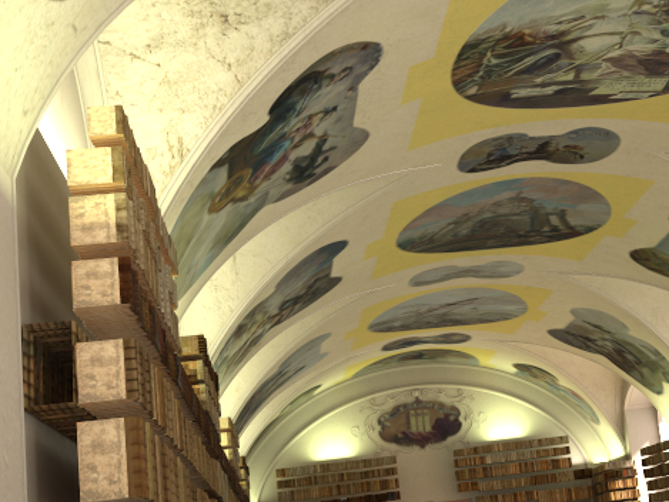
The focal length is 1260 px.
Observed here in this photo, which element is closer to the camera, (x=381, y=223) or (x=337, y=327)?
(x=381, y=223)

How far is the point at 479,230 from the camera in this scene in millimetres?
22861

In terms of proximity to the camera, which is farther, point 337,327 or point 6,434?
point 337,327

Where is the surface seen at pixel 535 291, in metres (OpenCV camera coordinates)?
(4.46, 0.91, 27.85)

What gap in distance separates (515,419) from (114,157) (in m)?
30.6

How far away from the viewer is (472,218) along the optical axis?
2199cm

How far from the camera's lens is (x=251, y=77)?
1160 centimetres

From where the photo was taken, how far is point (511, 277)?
1054 inches

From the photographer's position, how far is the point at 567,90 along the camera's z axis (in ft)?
53.1

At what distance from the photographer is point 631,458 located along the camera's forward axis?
115 feet

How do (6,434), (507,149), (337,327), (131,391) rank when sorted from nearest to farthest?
(6,434), (131,391), (507,149), (337,327)

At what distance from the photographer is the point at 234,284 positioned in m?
19.2

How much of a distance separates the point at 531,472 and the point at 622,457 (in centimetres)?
283

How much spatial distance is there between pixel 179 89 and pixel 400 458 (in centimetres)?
2659

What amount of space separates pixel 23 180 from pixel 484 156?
36.3 feet

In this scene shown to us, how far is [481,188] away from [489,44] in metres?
6.19

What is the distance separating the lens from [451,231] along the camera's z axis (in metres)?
22.6

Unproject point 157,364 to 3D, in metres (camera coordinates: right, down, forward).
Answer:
(-1.33, 0.86, 9.85)

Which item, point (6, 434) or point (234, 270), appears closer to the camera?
point (6, 434)

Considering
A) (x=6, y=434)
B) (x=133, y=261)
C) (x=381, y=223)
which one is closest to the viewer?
(x=6, y=434)

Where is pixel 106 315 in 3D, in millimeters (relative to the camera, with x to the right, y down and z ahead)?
(-1381, 395, 7974)

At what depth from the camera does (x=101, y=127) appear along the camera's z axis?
26.1 ft

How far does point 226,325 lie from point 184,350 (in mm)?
3879
